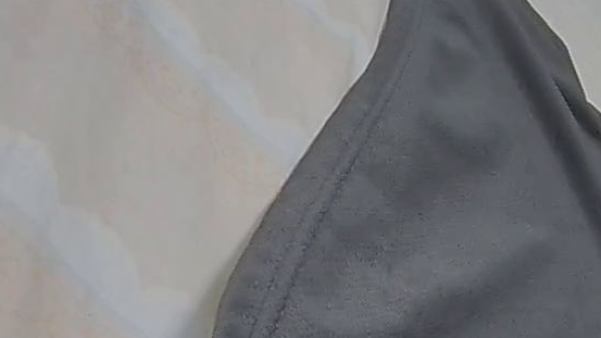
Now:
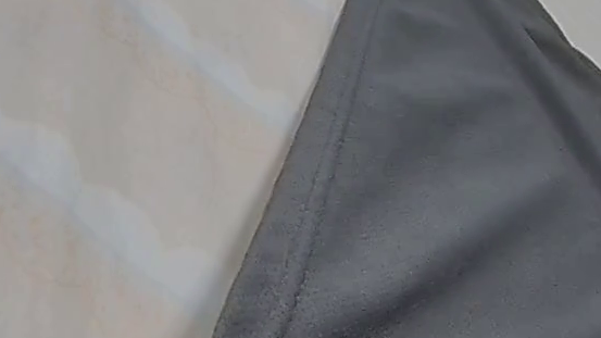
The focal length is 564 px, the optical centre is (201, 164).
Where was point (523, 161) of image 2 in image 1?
[535, 215]
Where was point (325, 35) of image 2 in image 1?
[343, 64]
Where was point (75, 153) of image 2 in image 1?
[56, 167]
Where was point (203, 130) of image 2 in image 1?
[201, 156]
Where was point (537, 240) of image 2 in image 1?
[538, 308]
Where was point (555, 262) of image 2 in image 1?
[554, 333]
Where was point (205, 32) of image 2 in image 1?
[217, 46]
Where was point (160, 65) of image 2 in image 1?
[162, 78]
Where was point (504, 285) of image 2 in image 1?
out of view
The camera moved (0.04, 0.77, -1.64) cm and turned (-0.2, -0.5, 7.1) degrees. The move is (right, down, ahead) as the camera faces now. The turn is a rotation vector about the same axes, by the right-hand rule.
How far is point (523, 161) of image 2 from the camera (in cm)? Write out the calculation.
In image 1: (535, 215)
Lens distortion: too large to triangulate
Depth by eye ≈ 25.0 cm
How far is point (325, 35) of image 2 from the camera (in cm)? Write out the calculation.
In image 1: (343, 64)
Lens distortion: small
Corrected for the turn = (343, 64) rotated by (0.2, 0.5, -7.1) degrees = (335, 45)
Parallax in x = 335 - 325 = 10 px
Pixels from centre = 335 - 201 = 134 px
Depth = (focal length · move right - pixels from centre · move ahead) / parallax = (564 · 0.04 - 134 · (-1.64)) / 10 = (22.56 - (-219.76)) / 10 = 242.32 / 10 = 24.2 cm
